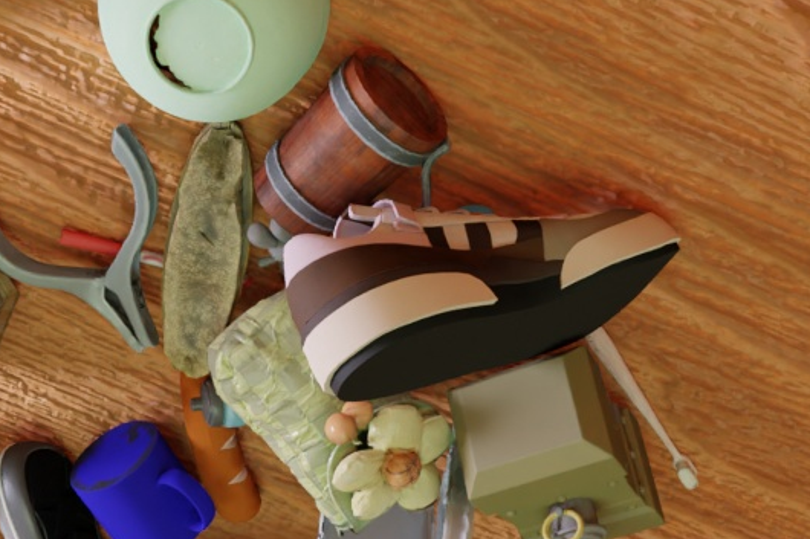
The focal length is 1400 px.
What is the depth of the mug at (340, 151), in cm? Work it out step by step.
Edge pixels: (419, 76), (289, 233)
Actual span parallel to the image plane ≈ 13.3 cm
Apparent span = √((419 − 289)² + (233 − 76)²) = 204 px
Depth = focal length × actual span ÷ apparent span = 1400 × 13.3 ÷ 204 = 91.3 cm
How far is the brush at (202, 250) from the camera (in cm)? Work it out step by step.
Edge pixels: (222, 123), (191, 378)
Actual span parallel to the image plane ≈ 17.9 cm
Apparent span = √((222 − 191)² + (378 − 123)²) = 257 px
Depth = focal length × actual span ÷ apparent span = 1400 × 17.9 ÷ 257 = 97.5 cm
